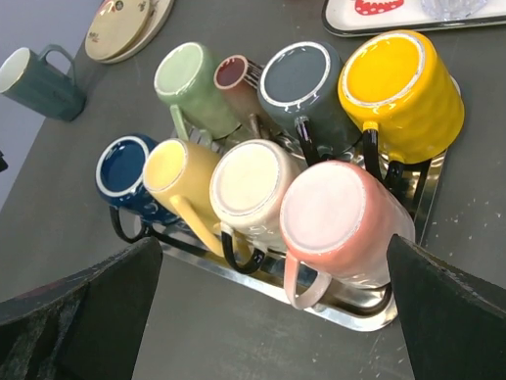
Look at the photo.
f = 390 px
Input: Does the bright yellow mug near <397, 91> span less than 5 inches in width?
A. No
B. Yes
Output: B. Yes
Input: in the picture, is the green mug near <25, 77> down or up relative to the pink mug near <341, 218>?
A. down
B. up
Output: B. up
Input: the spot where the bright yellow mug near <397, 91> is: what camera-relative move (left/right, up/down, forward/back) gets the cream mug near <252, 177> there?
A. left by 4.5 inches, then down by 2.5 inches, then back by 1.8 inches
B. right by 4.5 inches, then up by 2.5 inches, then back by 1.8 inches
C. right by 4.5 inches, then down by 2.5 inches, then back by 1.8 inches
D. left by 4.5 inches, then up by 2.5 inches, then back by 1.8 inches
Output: B. right by 4.5 inches, then up by 2.5 inches, then back by 1.8 inches
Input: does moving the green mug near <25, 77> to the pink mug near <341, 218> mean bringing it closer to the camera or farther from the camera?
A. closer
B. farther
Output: A. closer
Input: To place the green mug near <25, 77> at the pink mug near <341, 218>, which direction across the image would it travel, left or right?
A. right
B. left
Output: A. right
